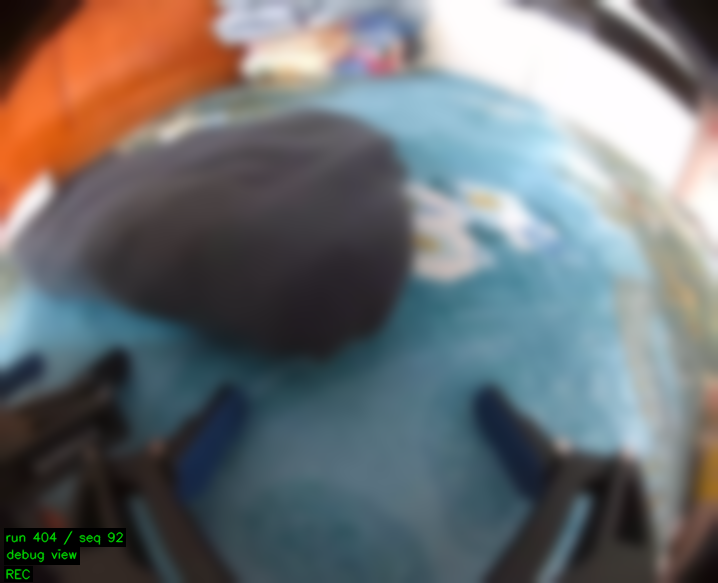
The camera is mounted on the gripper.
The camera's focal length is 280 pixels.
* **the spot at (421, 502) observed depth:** 8.3 centimeters
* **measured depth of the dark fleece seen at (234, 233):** 8.7 centimeters
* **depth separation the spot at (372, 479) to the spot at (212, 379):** 2.1 centimeters
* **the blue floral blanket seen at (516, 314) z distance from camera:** 13.1 centimeters
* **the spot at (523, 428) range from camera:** 7.1 centimeters
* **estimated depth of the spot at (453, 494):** 8.4 centimeters
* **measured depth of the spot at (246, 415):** 10.2 centimeters
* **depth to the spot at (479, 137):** 30.3 centimeters
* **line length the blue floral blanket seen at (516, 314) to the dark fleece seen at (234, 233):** 13.9 centimeters
